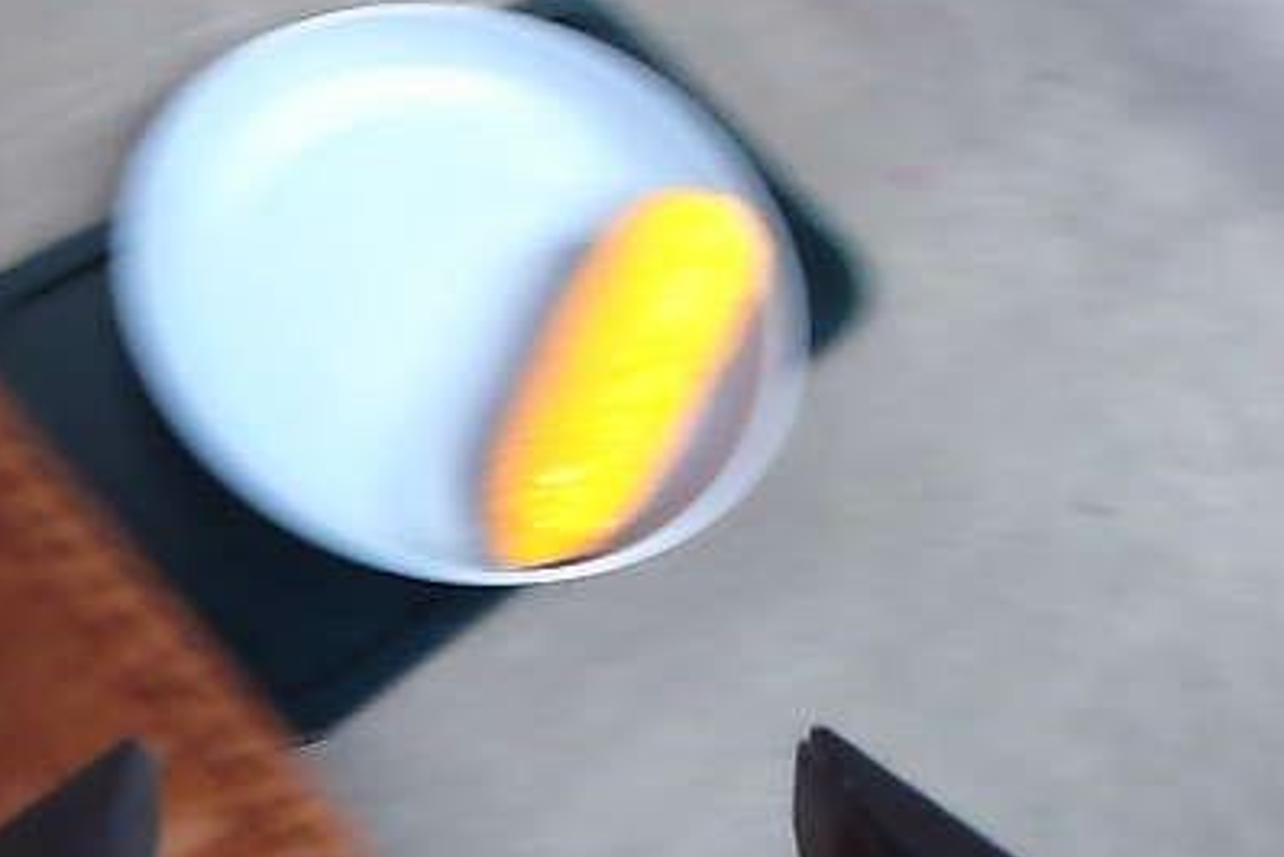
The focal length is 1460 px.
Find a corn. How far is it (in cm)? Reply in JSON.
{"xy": [625, 376], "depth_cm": 42.1}
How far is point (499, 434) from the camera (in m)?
0.447
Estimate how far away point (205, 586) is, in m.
0.402
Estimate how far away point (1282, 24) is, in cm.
63.0
